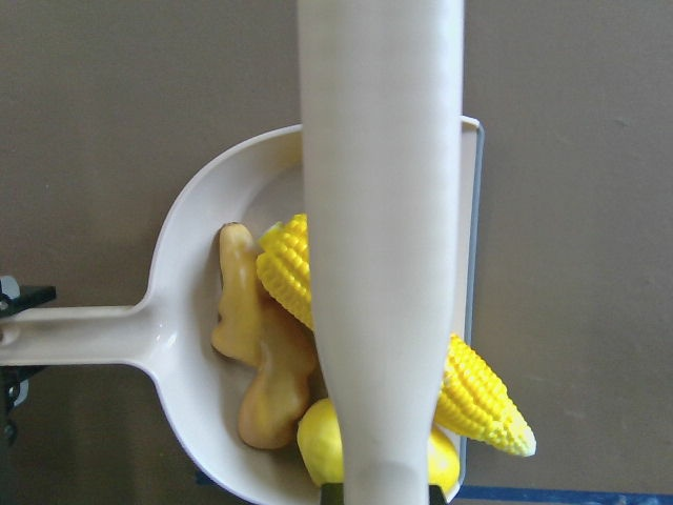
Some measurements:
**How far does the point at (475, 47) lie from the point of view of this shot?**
It's about 27.0 cm away.

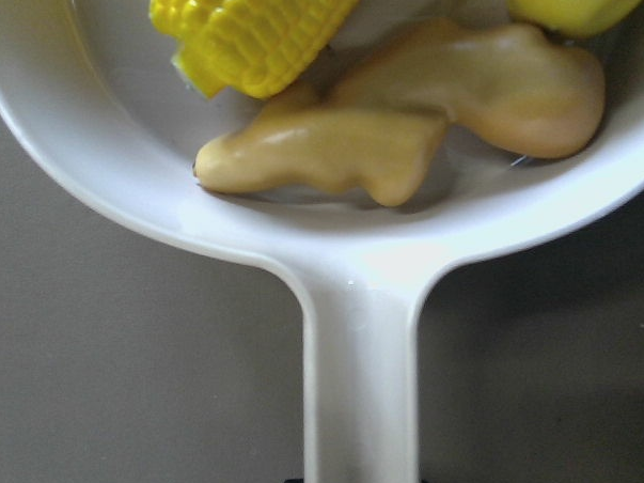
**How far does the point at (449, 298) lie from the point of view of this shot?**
It's about 19.6 cm away.

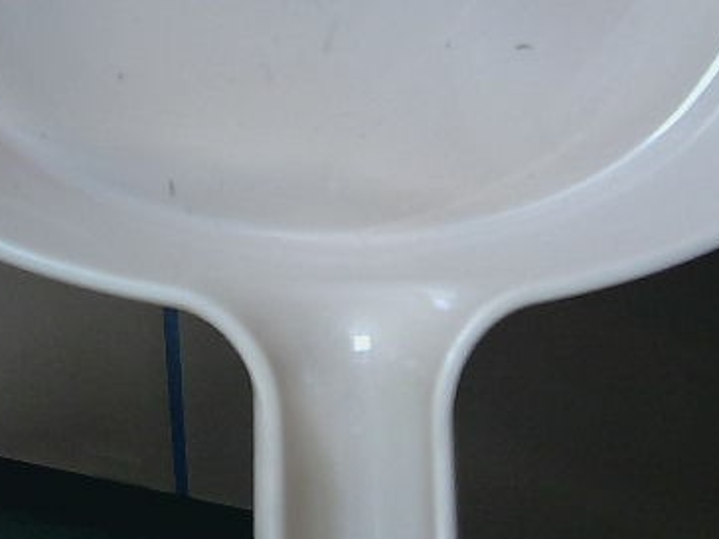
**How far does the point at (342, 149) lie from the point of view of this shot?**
It's about 17.4 cm away.

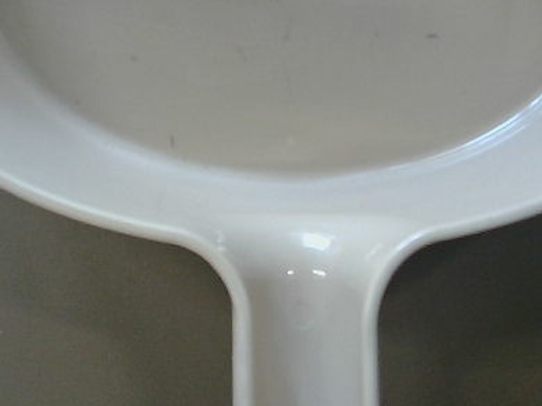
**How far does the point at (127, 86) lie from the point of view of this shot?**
It's about 18.9 cm away.

